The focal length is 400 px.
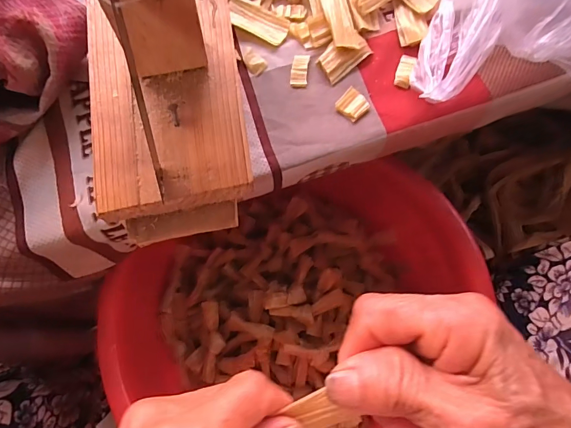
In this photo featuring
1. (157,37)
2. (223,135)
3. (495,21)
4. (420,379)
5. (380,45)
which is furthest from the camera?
(380,45)

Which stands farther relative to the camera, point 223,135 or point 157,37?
point 223,135

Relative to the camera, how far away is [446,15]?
0.912ft

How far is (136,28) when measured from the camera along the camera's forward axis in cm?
19.4

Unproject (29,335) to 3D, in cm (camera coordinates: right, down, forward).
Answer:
(-23.0, 10.9, 34.6)

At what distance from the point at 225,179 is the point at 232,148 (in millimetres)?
19

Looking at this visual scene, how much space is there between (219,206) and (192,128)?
47mm

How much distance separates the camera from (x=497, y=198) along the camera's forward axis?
605 millimetres

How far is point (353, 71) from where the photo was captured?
0.28 meters

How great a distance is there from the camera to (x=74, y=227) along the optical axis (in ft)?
0.82

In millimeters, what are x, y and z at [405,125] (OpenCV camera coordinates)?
(81, -60, 274)

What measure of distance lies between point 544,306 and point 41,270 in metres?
0.36

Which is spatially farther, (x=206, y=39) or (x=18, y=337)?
(x=18, y=337)

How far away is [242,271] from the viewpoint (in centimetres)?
43.4

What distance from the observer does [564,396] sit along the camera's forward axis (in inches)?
5.69

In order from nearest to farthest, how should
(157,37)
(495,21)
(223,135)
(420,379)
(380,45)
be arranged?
1. (420,379)
2. (157,37)
3. (223,135)
4. (495,21)
5. (380,45)

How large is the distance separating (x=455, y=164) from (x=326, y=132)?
416 mm

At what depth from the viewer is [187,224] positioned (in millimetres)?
229

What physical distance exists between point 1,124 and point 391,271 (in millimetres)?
380

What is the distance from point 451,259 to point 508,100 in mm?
140

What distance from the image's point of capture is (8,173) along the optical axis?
0.809 feet

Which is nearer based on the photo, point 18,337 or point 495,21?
point 495,21

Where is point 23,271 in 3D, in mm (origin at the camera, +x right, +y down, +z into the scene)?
(-172, 37, 253)
